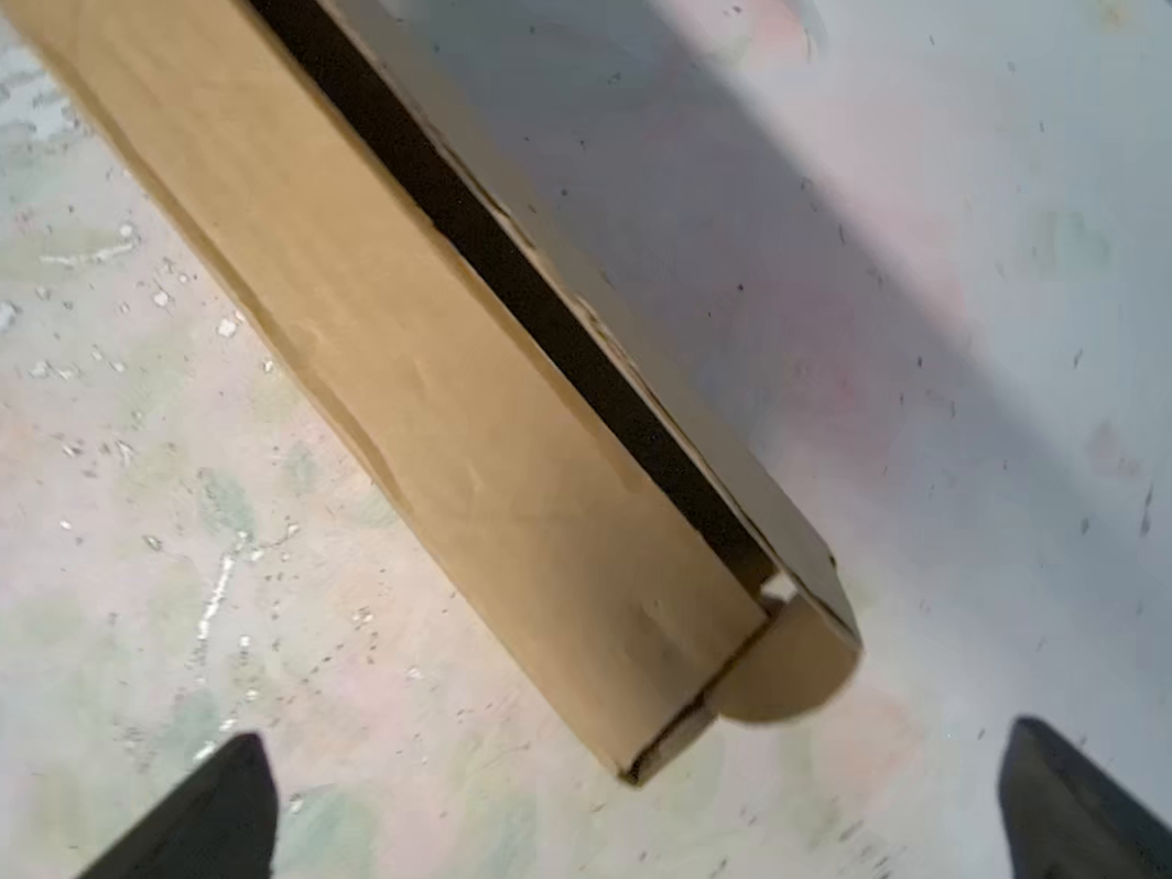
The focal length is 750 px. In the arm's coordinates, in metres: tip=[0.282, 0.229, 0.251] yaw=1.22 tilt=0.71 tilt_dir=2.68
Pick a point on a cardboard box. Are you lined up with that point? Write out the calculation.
Cardboard box: at (632, 553)
Where the gripper would land if it went straight down: (584, 666)
Offset right in the picture: about 0.010 m
Offset up in the picture: about 0.023 m
Picture right, in the arm's axes = (cos(yaw), sin(yaw)) = (cos(1.22), sin(1.22)) = (0.344, 0.939)
Picture up, in the arm's axes = (-sin(yaw), cos(yaw)) = (-0.939, 0.344)
Move = offset right * picture right + offset up * picture up = 0.010 * (0.344, 0.939) + 0.023 * (-0.939, 0.344) = (-0.018, 0.017) m
New position = tip + move = (0.282, 0.229) + (-0.018, 0.017) = (0.264, 0.246) m
Length of the move = sqrt((-0.018)^2 + 0.017^2) = 0.025 m
Lined up (within 0.02 m)? 0.025 >= 0.02, so no
